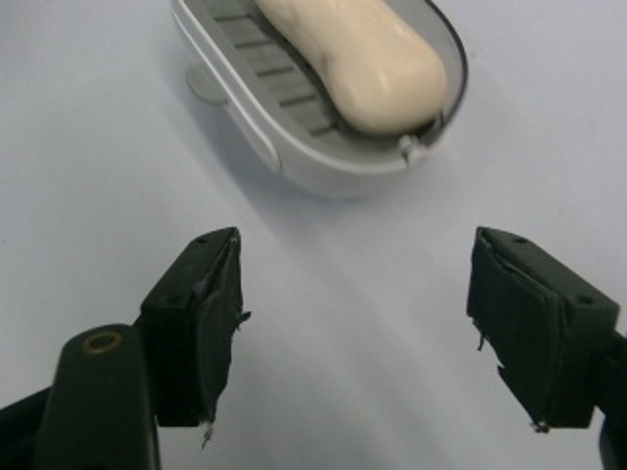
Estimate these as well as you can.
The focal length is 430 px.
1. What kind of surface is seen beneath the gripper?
A plain, pale surface
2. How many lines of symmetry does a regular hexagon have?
A regular hexagon has six lines of symmetry.
3. i need the depth for the surface at x=238, y=345
About 7.2 inches from the camera.
4. From this vantage point, how far off is the surface at x=555, y=120?
It's roughly 8.1 inches from the lens.
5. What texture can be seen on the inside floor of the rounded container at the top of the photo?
It has a row of parallel ridges or slots.
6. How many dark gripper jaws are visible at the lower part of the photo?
Two jaws
